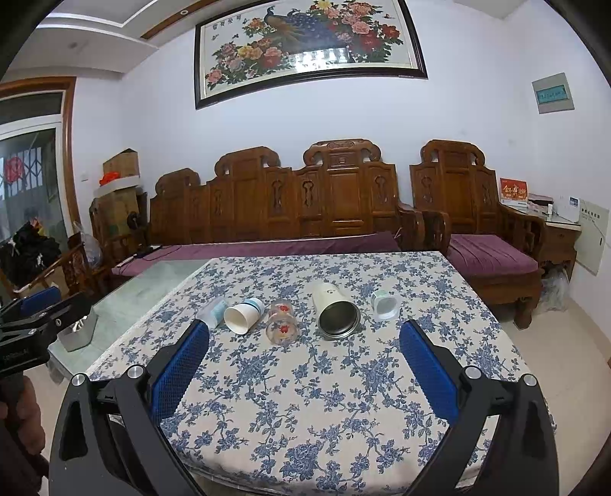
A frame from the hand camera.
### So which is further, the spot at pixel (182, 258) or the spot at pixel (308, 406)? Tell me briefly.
Looks like the spot at pixel (182, 258).

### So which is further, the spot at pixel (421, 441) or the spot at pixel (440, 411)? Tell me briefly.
Looks like the spot at pixel (421, 441).

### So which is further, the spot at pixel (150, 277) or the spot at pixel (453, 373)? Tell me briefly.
Looks like the spot at pixel (150, 277).

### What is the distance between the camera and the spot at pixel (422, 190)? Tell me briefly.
It's roughly 1.39 meters from the lens.

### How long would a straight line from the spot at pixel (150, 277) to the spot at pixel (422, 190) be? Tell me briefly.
Roughly 1.66 meters.

